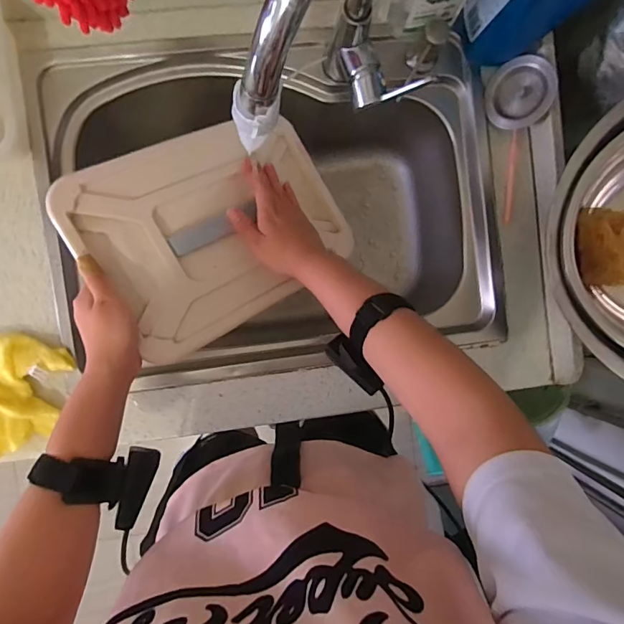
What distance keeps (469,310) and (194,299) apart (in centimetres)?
36.5

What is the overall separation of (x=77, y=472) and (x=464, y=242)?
1.725 ft

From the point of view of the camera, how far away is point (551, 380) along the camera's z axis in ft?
2.003

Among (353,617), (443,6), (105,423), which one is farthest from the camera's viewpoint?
(443,6)

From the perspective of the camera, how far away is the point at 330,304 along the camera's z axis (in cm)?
44.9

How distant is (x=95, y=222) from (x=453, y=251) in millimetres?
461

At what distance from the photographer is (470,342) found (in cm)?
60.2

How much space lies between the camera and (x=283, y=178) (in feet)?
1.846

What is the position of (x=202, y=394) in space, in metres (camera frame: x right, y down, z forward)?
(-0.140, 0.106, 0.567)

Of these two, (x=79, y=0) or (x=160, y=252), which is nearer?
(x=79, y=0)

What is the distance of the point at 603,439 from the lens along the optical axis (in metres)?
0.915

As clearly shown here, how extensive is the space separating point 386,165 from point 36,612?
27.85 inches

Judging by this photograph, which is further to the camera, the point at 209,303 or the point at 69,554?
the point at 209,303

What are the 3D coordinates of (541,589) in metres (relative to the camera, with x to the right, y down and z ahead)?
(0.113, 0.137, 0.218)

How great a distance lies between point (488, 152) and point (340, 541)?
52.3 centimetres

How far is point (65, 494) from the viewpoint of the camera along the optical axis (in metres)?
0.355

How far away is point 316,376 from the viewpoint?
583 millimetres

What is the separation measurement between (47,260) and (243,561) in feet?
1.444

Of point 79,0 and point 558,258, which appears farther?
point 558,258

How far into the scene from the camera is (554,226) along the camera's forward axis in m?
0.501

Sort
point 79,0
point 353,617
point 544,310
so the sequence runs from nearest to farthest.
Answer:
point 353,617
point 79,0
point 544,310

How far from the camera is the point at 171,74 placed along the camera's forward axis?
56.7 cm

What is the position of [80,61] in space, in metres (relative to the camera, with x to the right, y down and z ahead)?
(-0.283, -0.306, 0.540)
